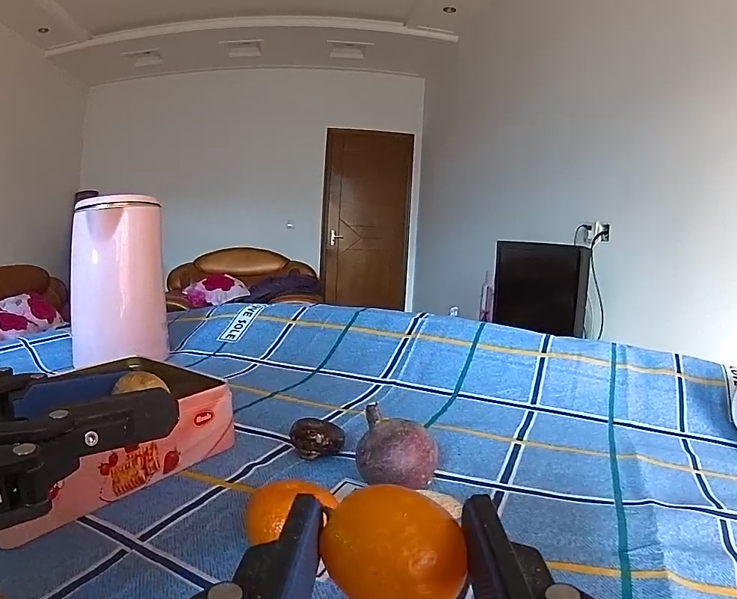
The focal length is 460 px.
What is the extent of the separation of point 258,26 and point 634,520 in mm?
4166

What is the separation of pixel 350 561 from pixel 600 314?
1.819 meters

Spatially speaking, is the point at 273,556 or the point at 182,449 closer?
the point at 273,556

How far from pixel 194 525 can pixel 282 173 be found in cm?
445.4

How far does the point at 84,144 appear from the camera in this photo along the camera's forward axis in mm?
3964

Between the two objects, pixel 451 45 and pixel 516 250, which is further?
pixel 451 45

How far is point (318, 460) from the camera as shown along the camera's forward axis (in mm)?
301

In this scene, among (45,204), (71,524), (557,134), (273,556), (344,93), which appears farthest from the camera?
(344,93)

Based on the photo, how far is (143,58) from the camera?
3662 mm

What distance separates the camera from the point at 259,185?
14.259ft

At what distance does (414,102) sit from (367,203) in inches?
48.32

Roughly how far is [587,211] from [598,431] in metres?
1.687

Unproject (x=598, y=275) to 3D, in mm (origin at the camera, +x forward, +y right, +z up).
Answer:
(1696, 919, 128)

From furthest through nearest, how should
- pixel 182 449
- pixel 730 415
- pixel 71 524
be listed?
pixel 730 415
pixel 182 449
pixel 71 524

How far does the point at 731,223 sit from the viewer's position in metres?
1.015

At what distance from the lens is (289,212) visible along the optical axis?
4435mm

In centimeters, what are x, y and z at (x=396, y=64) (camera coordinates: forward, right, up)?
(419.0, 24.8, 238.4)

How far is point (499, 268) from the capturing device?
7.424 feet

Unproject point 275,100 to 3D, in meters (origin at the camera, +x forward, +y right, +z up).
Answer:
(4.290, -0.935, 2.043)

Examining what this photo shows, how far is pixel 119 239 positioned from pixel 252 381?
0.793 ft

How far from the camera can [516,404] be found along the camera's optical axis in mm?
415

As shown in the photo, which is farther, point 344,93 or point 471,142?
point 344,93

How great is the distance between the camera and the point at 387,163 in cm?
459.1
